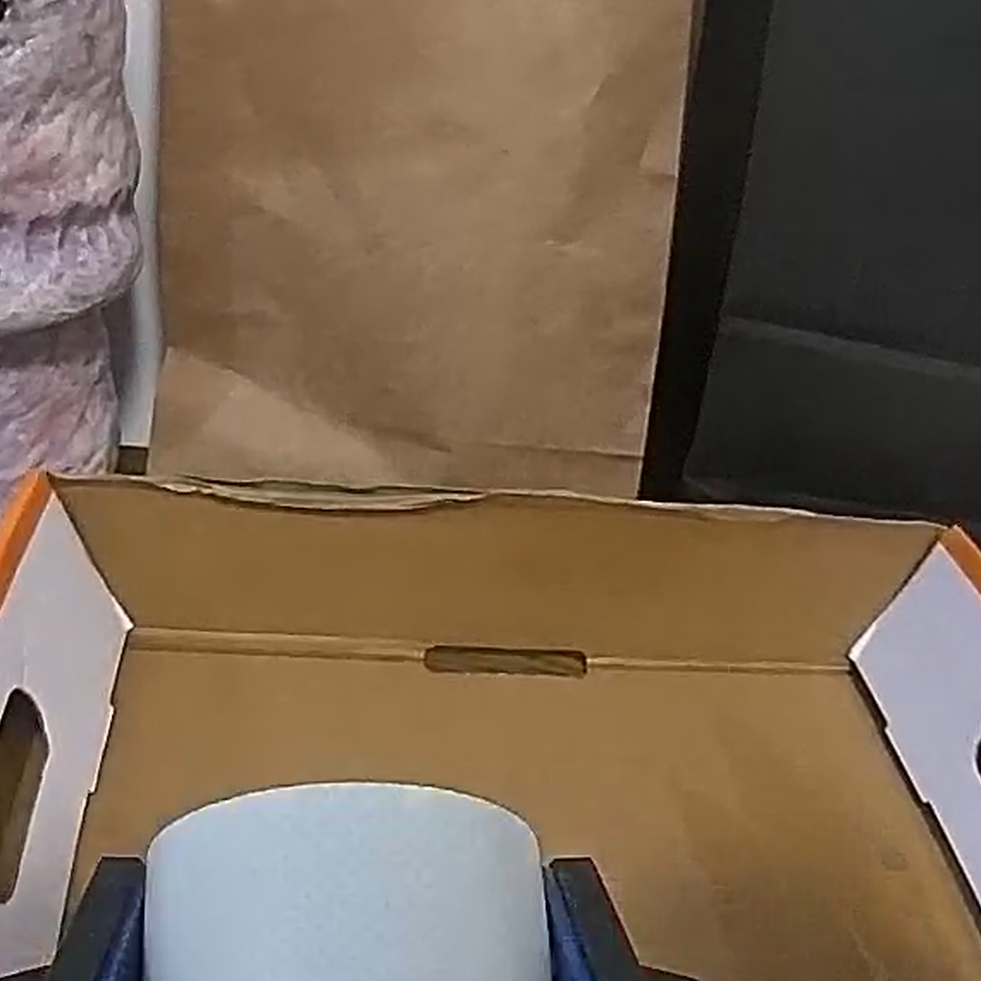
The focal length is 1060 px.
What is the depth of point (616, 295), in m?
0.38
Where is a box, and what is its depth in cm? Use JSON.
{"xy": [746, 708], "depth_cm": 35.9}
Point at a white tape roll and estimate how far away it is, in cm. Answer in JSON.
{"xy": [345, 942], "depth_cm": 9.0}
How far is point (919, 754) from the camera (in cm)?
32.7
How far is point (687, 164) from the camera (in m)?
0.36
